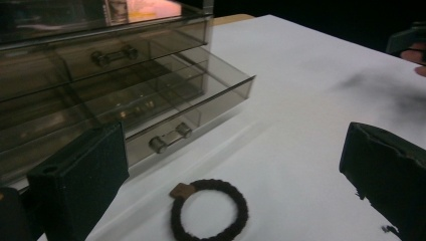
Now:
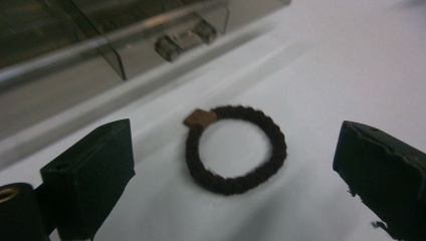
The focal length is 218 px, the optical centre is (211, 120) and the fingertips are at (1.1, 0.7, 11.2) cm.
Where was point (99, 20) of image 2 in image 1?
[108, 119]
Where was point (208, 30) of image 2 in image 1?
[185, 129]
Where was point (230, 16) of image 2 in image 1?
[202, 116]
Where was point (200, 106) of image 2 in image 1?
[182, 181]
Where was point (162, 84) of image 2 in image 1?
[153, 164]
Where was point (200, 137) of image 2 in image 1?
[182, 207]
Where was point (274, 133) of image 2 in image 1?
[238, 199]
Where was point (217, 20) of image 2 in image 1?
[192, 119]
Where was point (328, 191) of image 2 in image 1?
out of view
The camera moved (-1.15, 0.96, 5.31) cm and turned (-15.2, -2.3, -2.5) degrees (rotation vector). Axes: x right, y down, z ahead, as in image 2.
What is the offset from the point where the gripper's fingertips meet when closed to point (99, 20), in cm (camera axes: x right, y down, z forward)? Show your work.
Match in image 1: (108, 119)
Lens distortion: small
With the camera's turn undone = (108, 119) rotated by (15.2, 2.3, 2.5) degrees = (116, 56)
Shift in y = 56 - 20 = 36 px
Pixels from centre = 56 - 120 = -64 px
Depth = (focal length * move down - pixels from centre * move ahead) / shift = (218 * 0.96 - (-64) * 5.31) / 36 = (209.28 - (-339.84)) / 36 = 549.12 / 36 = 15.3 cm
Right of the camera = (x - centre x) * depth / focal length = (99 - 211) * 15.3 / 218 = -7.9 cm
Down from the camera = (y - centre y) * depth / focal length = (20 - 120) * 15.3 / 218 = -7.0 cm
Offset = (right, down, depth) - fingertips = (-7.9, -7.0, 15.3) - (1.1, 0.7, 11.2) = (-9.0, -7.7, 4.1) cm
If I closed now, would that point be between the fingertips? no
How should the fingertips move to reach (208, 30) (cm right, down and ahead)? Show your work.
Match in image 1: (185, 129)
Lens distortion: small
With the camera's turn undone = (185, 129) rotated by (15.2, 2.3, 2.5) degrees = (194, 69)
Shift in y = 69 - 30 = 39 px
Pixels from centre = 69 - 120 = -51 px
Depth = (focal length * move down - pixels from centre * move ahead) / shift = (218 * 0.96 - (-51) * 5.31) / 39 = (209.28 - (-270.81)) / 39 = 480.09 / 39 = 12.3 cm
Right of the camera = (x - centre x) * depth / focal length = (208 - 211) * 12.3 / 218 = -0.2 cm
Down from the camera = (y - centre y) * depth / focal length = (30 - 120) * 12.3 / 218 = -5.1 cm
Offset = (right, down, depth) - fingertips = (-0.2, -5.1, 12.3) - (1.1, 0.7, 11.2) = (-1.3, -5.8, 1.1) cm
If I closed now, would that point be between the fingertips? no
